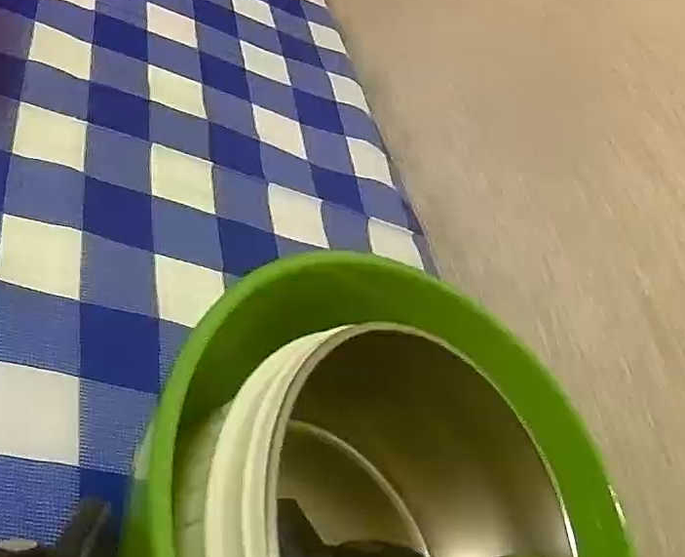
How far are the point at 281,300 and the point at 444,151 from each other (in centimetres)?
24.5

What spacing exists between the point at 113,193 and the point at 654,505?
9.32 inches

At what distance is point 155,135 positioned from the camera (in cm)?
28.5

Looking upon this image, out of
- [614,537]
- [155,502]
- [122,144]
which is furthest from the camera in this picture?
[122,144]

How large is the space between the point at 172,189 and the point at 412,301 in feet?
0.409

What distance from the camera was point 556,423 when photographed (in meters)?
0.196

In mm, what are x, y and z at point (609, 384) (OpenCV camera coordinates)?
(112, 41, 285)

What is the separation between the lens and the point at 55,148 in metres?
0.245

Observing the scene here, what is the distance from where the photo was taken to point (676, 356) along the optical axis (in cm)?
26.4

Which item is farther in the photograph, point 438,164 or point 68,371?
point 438,164

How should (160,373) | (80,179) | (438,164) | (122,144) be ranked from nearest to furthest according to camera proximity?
(160,373)
(80,179)
(122,144)
(438,164)

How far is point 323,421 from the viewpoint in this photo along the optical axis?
19.0cm

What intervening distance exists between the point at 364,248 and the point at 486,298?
0.065 m

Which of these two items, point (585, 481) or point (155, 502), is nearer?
point (155, 502)

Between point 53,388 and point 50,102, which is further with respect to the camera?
point 50,102

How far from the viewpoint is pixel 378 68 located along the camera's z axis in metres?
0.436

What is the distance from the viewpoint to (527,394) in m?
0.198

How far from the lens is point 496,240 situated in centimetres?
34.6

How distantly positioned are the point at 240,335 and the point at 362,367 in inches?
1.61

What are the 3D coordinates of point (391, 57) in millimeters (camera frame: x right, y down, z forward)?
(33, -134, 430)

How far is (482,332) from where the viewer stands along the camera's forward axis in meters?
0.196

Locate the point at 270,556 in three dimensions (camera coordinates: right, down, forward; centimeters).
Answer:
(-1.0, 4.4, 10.9)

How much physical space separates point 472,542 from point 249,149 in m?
0.197
